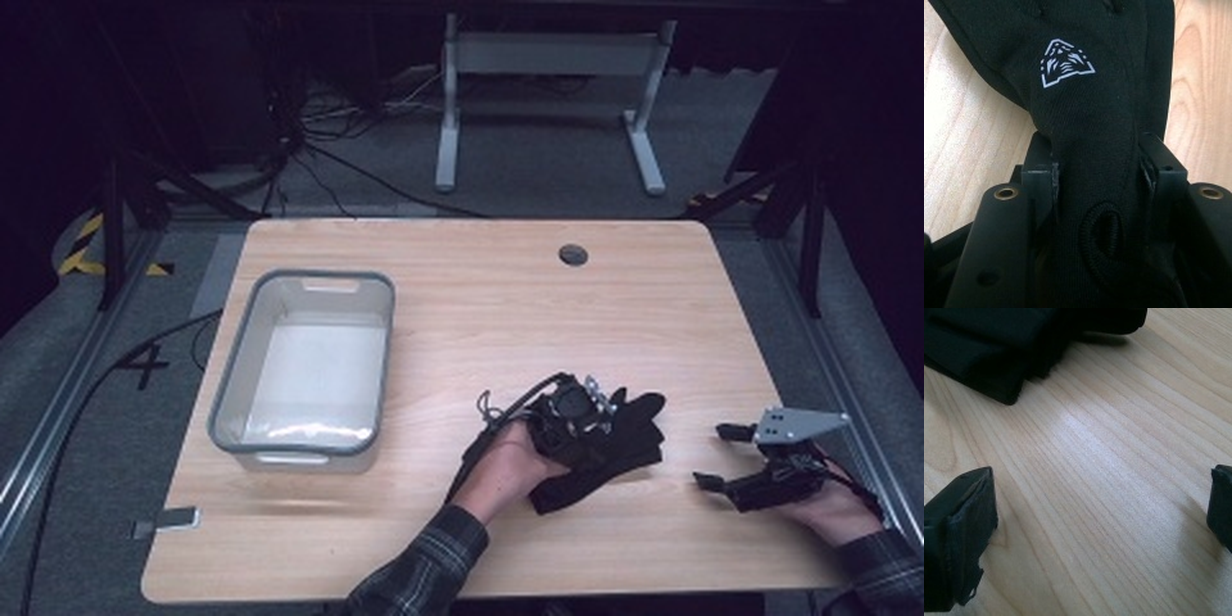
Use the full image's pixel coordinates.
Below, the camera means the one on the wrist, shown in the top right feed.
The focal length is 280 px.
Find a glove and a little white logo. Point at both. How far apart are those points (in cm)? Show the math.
Glove: pixel (1090, 115), depth ~ 9.0 cm
Little white logo: pixel (1067, 62), depth ~ 9.5 cm
Gap in the image plane ~ 2.1 cm
Depth gap = 9.5 - 9.0 = 0.5 cm
Distance = sqrt(gap in the image plane**2 + depth gap**2) = sqrt(2.1**2 + 0.5**2) = 2.2 cm
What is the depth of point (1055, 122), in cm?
9.1
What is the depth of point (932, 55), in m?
0.123
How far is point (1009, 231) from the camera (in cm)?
6.1
